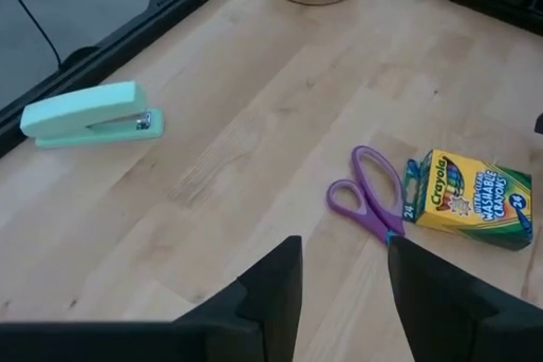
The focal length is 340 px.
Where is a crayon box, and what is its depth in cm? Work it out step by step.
Location: (467, 195)
Edge pixels: (460, 235), (480, 160)
Size in pixels = sqrt((480 - 460)^2 + (235 - 160)^2) = 78 px
True size ≈ 7.7 cm
Depth = focal length * true size / size in pixels = 340 * 7.7 / 78 = 33.6 cm
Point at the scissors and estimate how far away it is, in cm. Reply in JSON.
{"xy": [378, 217], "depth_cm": 32.1}
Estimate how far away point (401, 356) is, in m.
0.270
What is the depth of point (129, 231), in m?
0.306
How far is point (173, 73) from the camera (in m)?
0.403
